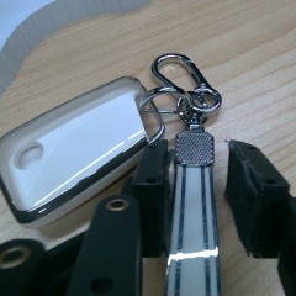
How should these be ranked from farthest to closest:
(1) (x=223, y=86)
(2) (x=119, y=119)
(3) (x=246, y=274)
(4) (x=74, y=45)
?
(4) (x=74, y=45) > (1) (x=223, y=86) > (2) (x=119, y=119) > (3) (x=246, y=274)

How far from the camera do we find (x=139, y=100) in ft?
0.382

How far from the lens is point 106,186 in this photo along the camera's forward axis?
11.0cm

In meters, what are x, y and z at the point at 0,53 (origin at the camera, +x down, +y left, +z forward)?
(-0.046, 0.071, 0.136)

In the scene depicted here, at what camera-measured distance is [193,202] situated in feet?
0.263

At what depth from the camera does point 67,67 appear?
147 mm

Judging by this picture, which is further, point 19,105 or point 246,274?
point 19,105

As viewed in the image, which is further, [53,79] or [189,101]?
[53,79]

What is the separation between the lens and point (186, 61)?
13.8 cm

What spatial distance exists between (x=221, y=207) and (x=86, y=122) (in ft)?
0.209

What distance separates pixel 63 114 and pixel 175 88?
51 mm

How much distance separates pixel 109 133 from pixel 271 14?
129 mm

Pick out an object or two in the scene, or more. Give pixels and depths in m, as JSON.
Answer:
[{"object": "strap", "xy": [191, 204], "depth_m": 0.080}, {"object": "clip", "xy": [176, 69], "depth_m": 0.141}]

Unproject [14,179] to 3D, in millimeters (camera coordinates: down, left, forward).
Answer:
(12, 49, 103)

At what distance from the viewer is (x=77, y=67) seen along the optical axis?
146mm

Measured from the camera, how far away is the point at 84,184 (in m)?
0.102

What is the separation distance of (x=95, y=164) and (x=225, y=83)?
0.255ft

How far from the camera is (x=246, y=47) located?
0.145 metres
